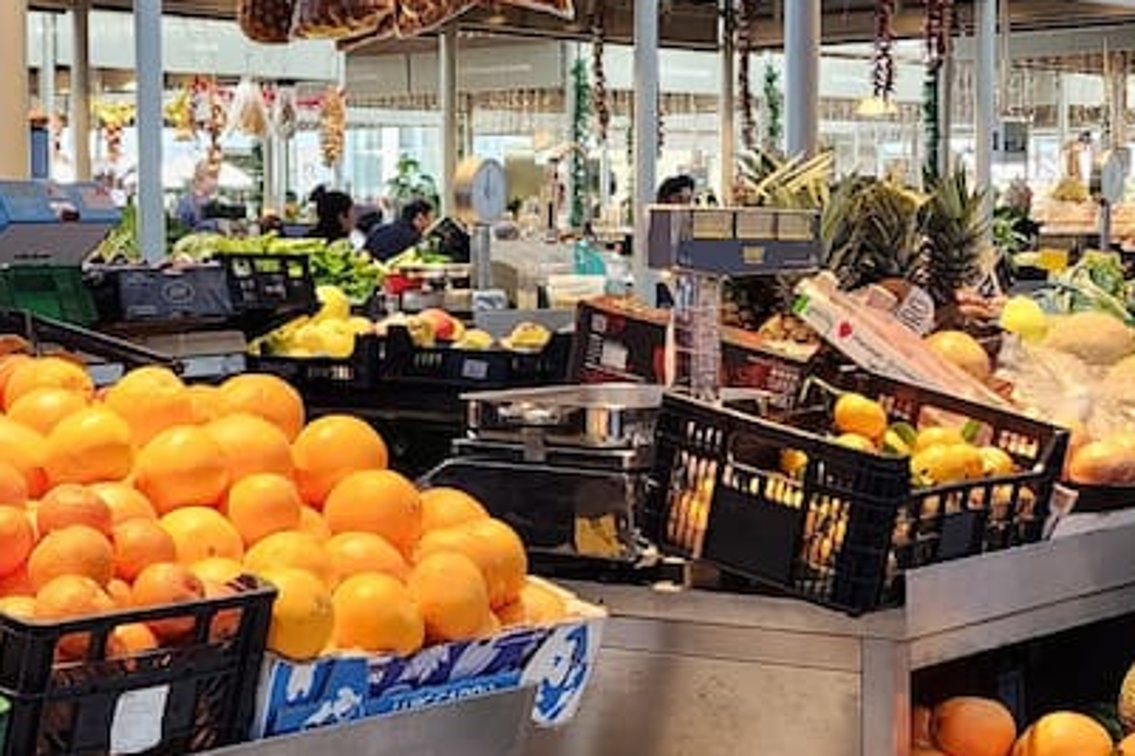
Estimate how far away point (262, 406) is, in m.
3.32
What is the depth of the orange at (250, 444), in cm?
306.8
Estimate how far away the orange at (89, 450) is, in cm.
302.7
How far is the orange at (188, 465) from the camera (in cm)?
300.4
